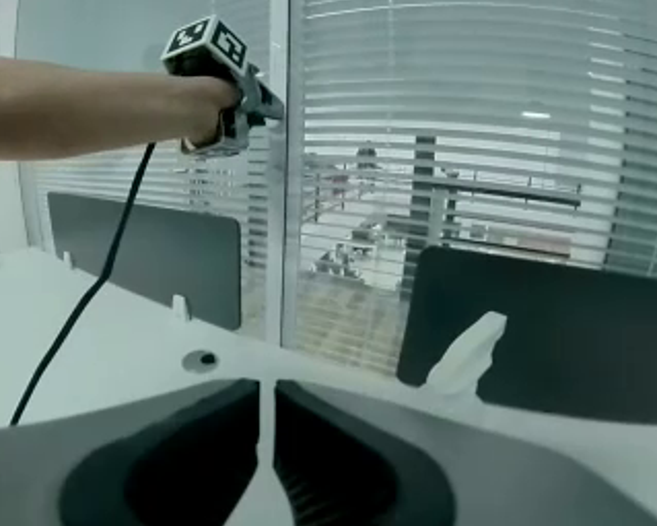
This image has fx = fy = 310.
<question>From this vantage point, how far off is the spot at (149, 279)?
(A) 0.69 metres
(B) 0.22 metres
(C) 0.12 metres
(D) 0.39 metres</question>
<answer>(A) 0.69 metres</answer>
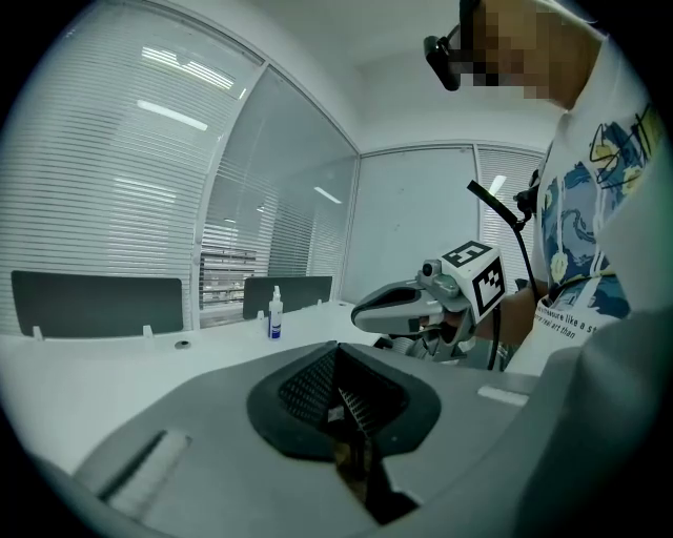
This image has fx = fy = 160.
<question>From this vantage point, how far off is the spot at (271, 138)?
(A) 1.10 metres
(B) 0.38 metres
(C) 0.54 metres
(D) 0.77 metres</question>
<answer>(D) 0.77 metres</answer>
